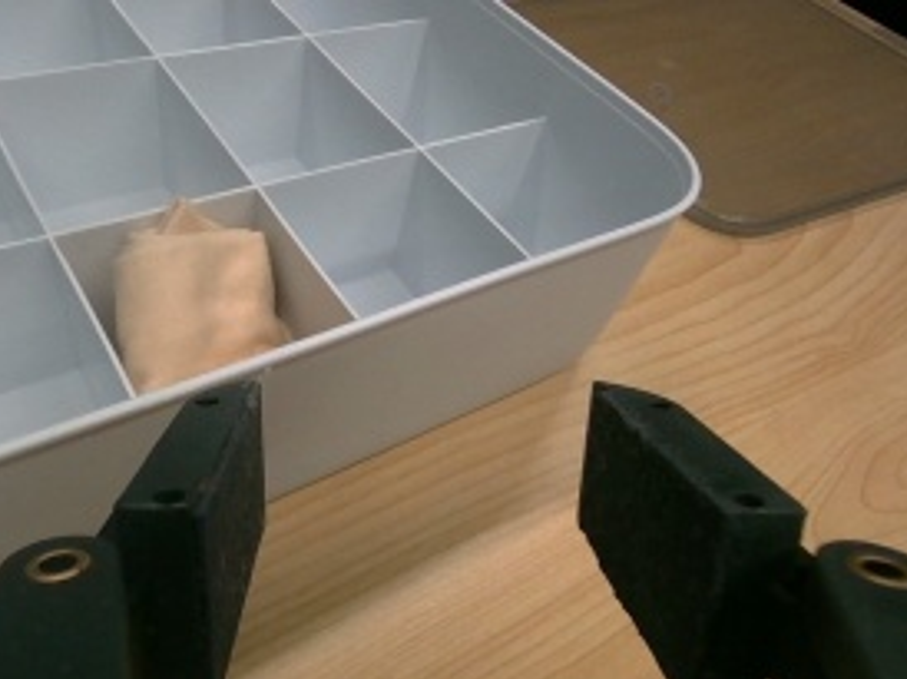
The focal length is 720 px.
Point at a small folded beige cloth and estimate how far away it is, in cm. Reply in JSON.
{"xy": [193, 296], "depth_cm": 19.3}
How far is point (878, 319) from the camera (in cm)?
31.6
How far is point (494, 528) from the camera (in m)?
0.224
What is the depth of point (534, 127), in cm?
26.7
